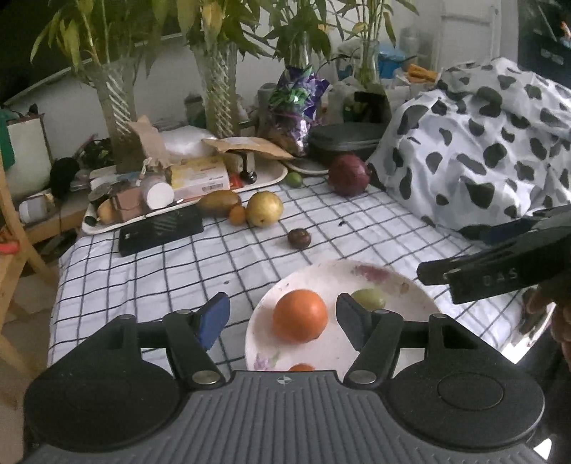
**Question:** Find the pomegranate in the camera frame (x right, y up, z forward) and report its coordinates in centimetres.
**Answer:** (11.3, 10.8, 44.2)

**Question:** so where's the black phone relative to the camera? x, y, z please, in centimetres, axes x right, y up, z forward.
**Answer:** (-19.5, 1.1, 39.1)

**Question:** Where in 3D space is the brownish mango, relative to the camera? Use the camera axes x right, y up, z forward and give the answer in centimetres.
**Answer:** (-10.4, 5.6, 41.6)

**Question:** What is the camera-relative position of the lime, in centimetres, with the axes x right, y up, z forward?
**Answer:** (2.2, 11.0, 49.6)

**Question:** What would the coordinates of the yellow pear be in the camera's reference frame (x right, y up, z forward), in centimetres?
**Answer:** (-2.6, 4.1, 37.9)

